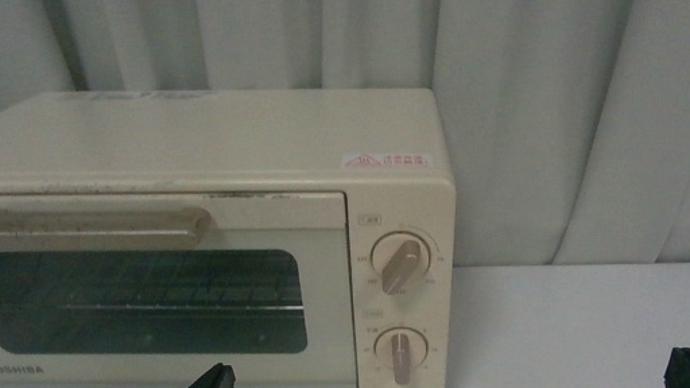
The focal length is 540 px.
- claw tip to the handle @ (3, 231) distance: 11 inches.
